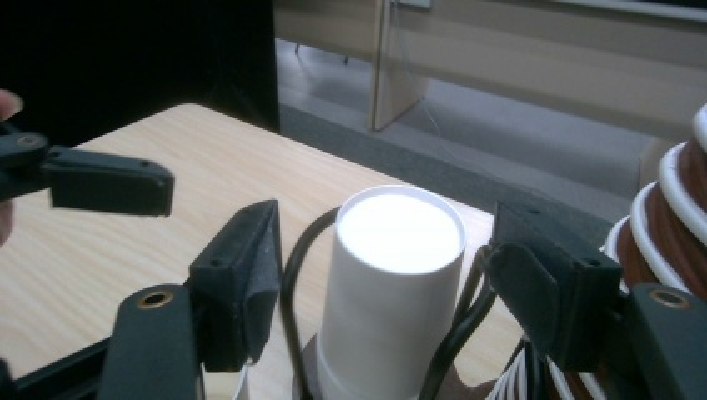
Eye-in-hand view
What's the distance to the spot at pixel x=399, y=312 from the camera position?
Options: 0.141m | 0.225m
0.141m

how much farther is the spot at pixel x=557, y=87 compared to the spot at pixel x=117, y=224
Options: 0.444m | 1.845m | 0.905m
0.905m

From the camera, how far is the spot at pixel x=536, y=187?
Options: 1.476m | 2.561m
1.476m

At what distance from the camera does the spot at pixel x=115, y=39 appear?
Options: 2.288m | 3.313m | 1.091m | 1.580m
1.091m

